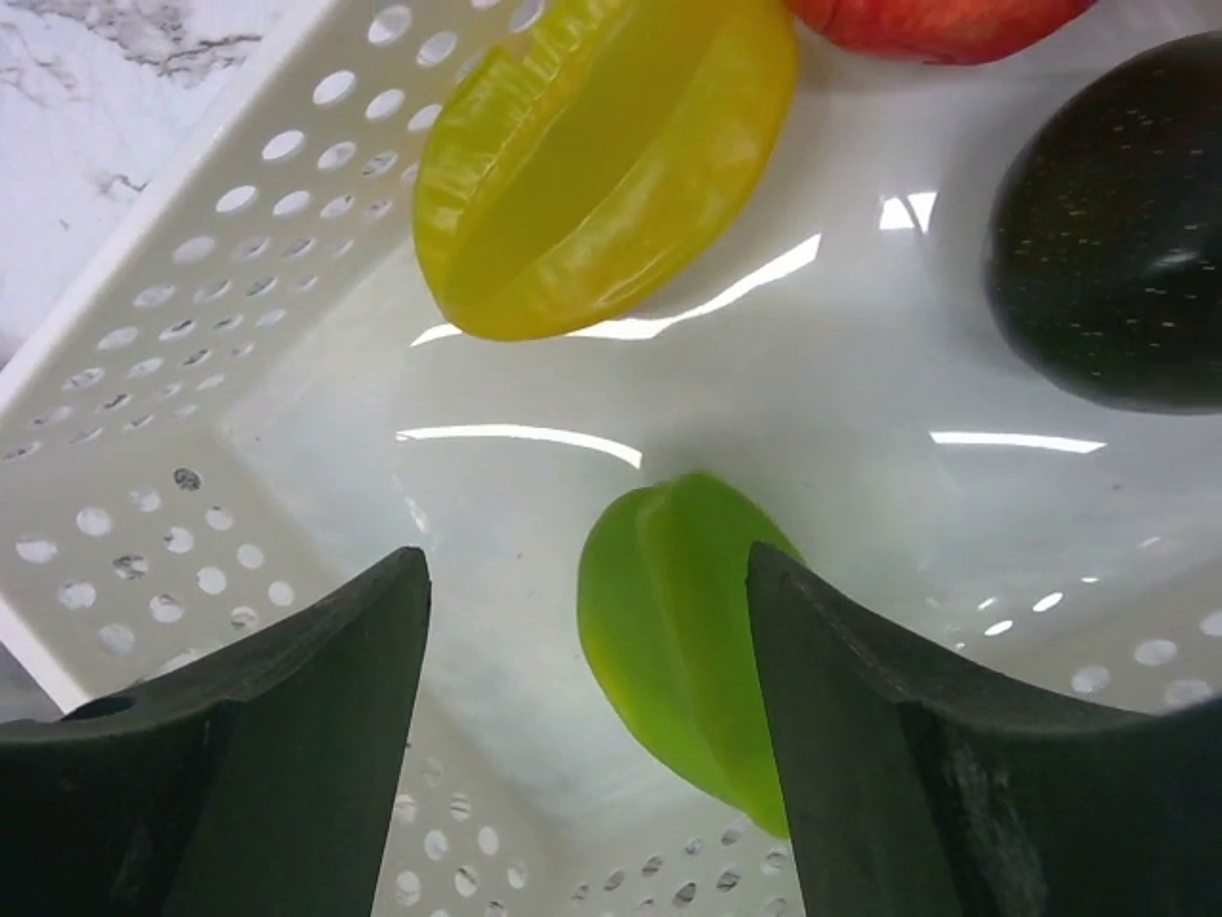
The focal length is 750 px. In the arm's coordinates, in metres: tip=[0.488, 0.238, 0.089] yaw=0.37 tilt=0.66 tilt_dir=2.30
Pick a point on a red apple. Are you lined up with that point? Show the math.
Red apple: pixel (902, 29)
Spot straight below the gripper: (620, 517)
Gap right in the image ≈ 0.052 m
Gap up in the image ≈ 0.093 m
Image right, in the arm's axes = (cos(yaw), sin(yaw)) = (cos(0.37), sin(0.37)) = (0.932, 0.362)
Image up, in the arm's axes = (-sin(yaw), cos(yaw)) = (-0.362, 0.932)
Move = gap right × image right + gap up × image up = 0.052 × (0.932, 0.362) + 0.093 × (-0.362, 0.932) = (0.015, 0.105) m
Target = tip + move = (0.488, 0.238) + (0.015, 0.105) = (0.503, 0.343) m
Distance to move = √(0.015² + 0.105²) = 0.106 m
Lined up (within 0.02 m)? 0.106 ≥ 0.02, so no
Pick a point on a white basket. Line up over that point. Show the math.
White basket: pixel (249, 411)
Spot straight below the gripper: (620, 517)
Gap right in the image ≈ -0.131 m
Gap up in the image ≈ 0.013 m
Image right, in the arm's axes = (cos(yaw), sin(yaw)) = (cos(0.37), sin(0.37)) = (0.932, 0.362)
Image up, in the arm's axes = (-sin(yaw), cos(yaw)) = (-0.362, 0.932)
Move = gap right × image right + gap up × image up = -0.131 × (0.932, 0.362) + 0.013 × (-0.362, 0.932) = (-0.127, -0.035) m
Target = tip + move = (0.488, 0.238) + (-0.127, -0.035) = (0.361, 0.203) m
Distance to move = √((-0.127)² + (-0.035)²) = 0.132 m
Already lined up (within 0.02 m)? 0.132 ≥ 0.02, so no
